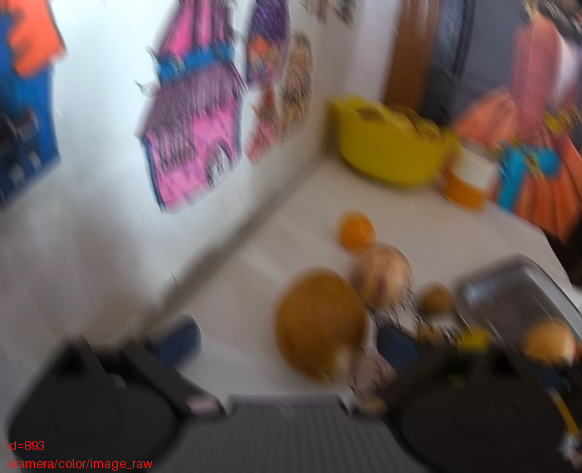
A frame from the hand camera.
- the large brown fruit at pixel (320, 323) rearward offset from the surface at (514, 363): 76 mm.
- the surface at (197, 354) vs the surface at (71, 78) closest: The surface at (71, 78).
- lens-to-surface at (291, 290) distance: 156 mm.
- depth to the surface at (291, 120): 255 mm.
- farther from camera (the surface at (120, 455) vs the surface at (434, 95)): The surface at (434, 95).
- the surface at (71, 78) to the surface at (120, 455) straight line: 107 mm.
